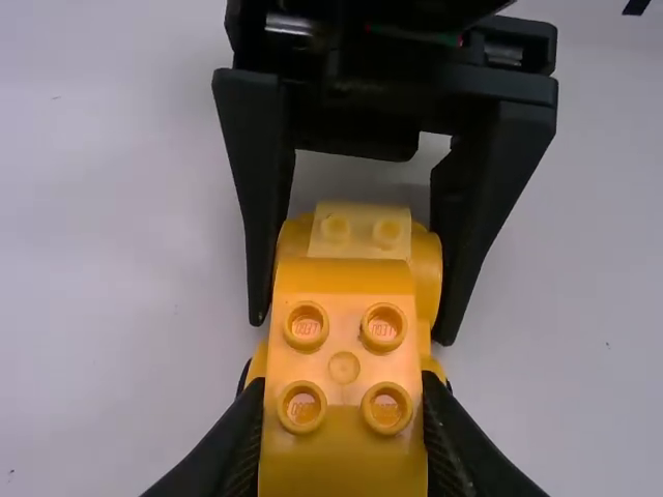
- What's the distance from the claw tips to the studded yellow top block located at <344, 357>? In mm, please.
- About 15 mm.
